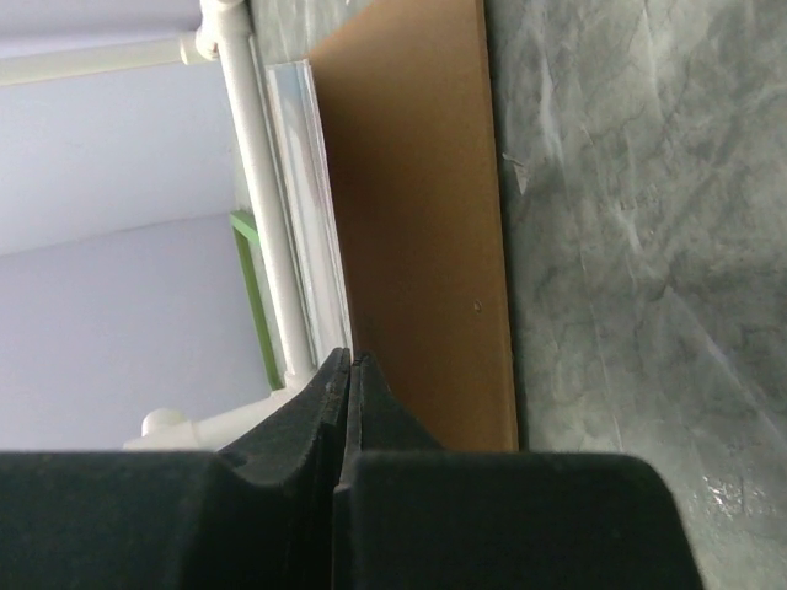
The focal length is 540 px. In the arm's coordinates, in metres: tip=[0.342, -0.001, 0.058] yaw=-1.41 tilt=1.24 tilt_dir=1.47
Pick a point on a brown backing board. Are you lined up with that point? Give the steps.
Brown backing board: pixel (401, 79)
Where the gripper would land, going straight down: (474, 330)
Gap right in the picture ≈ -0.048 m
Gap up in the picture ≈ 0.061 m
Picture right, in the arm's axes = (cos(yaw), sin(yaw)) = (cos(-1.41), sin(-1.41)) = (0.160, -0.987)
Picture up, in the arm's axes = (-sin(yaw), cos(yaw)) = (0.987, 0.160)
Move = gap right × picture right + gap up × picture up = -0.048 × (0.160, -0.987) + 0.061 × (0.987, 0.160) = (0.053, 0.057) m
New position = tip + move = (0.342, -0.001) + (0.053, 0.057) = (0.395, 0.056) m
Length of the move = √(0.053² + 0.057²) = 0.078 m
Lined up (within 0.02 m)? 0.078 ≥ 0.02, so no
